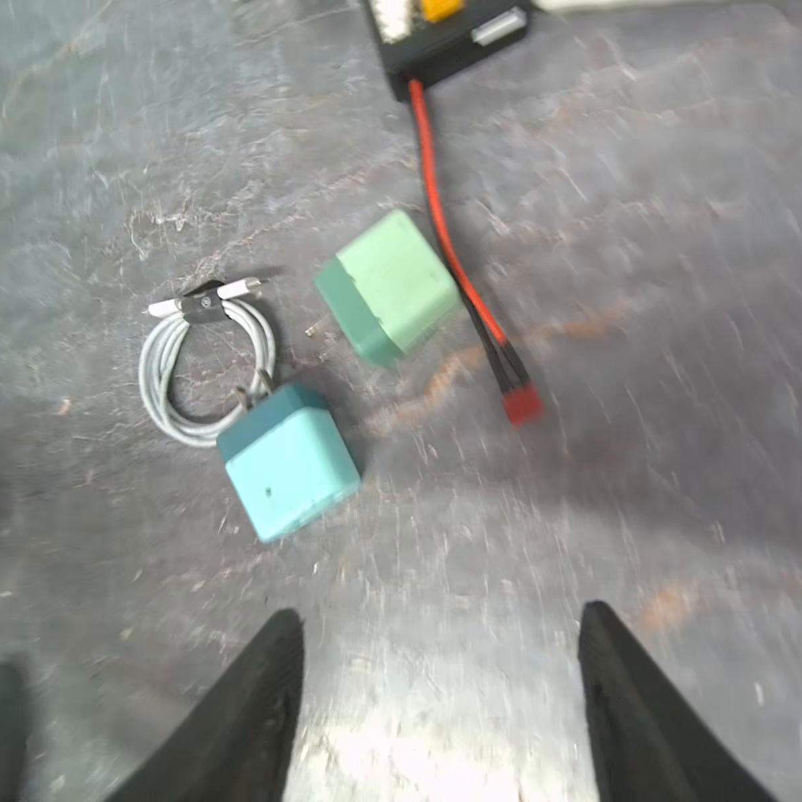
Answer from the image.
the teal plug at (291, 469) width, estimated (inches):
1.8
